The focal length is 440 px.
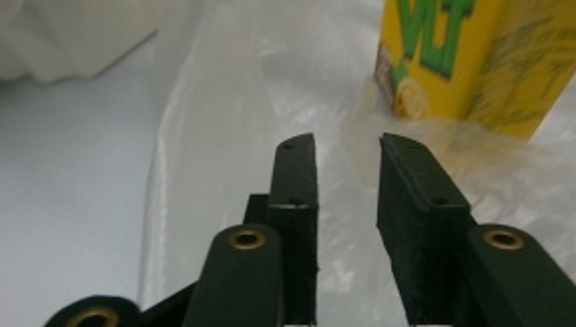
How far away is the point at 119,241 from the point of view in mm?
168

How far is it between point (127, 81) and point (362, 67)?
0.113m

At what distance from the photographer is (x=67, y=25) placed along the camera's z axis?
186mm

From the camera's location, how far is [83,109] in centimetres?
20.5

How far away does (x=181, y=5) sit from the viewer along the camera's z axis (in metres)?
0.230

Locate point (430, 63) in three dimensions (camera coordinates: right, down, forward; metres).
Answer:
(0.048, -0.034, 0.142)

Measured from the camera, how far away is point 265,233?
72 mm

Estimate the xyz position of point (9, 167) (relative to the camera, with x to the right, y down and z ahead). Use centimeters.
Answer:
(-11.8, 0.1, 19.1)

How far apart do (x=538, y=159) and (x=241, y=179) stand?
0.116m

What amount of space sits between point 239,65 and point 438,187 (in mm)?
151

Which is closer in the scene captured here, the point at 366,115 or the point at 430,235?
the point at 430,235

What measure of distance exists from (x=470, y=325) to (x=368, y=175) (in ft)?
0.345

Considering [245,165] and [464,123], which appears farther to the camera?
[245,165]

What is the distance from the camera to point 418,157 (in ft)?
0.290

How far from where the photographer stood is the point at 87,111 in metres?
0.205

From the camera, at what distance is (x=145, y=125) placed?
0.647 feet

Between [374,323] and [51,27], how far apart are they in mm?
172

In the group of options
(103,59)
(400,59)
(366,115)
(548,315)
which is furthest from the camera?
(103,59)

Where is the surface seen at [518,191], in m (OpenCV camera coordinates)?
(0.085, 0.010, 0.157)

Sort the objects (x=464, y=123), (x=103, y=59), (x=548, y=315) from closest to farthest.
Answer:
(x=548, y=315) < (x=464, y=123) < (x=103, y=59)

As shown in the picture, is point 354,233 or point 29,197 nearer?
point 354,233

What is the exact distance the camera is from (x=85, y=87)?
213 millimetres

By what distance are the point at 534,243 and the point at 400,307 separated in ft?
0.274
